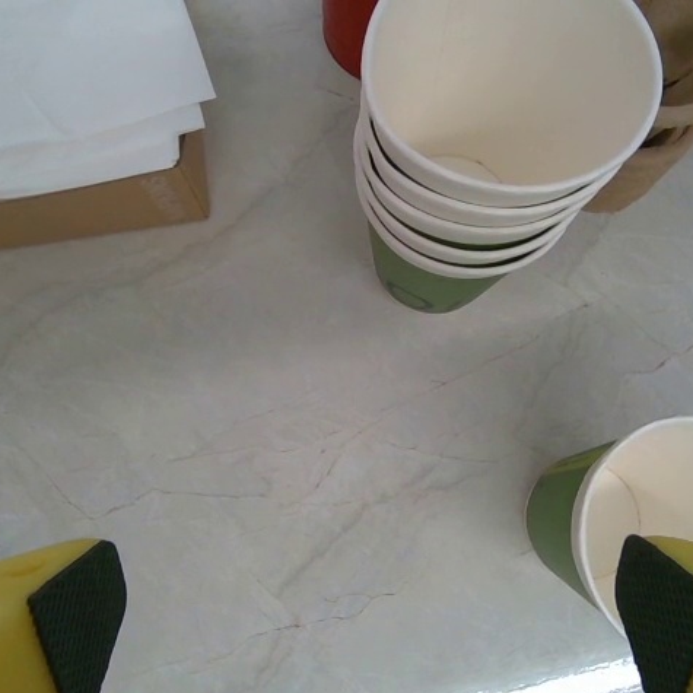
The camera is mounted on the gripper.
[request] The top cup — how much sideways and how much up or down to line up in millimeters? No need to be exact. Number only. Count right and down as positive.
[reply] [+54, -62]
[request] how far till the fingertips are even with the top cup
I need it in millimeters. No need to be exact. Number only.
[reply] 171
